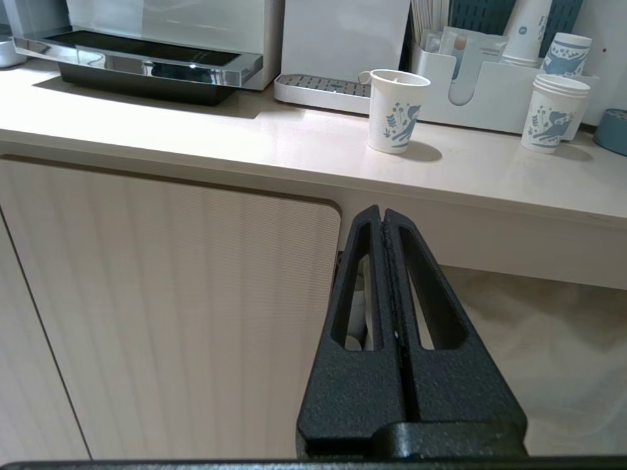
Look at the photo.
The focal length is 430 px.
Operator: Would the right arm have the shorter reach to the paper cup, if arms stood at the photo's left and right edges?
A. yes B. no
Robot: A
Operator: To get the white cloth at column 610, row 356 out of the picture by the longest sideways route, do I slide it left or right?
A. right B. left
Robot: B
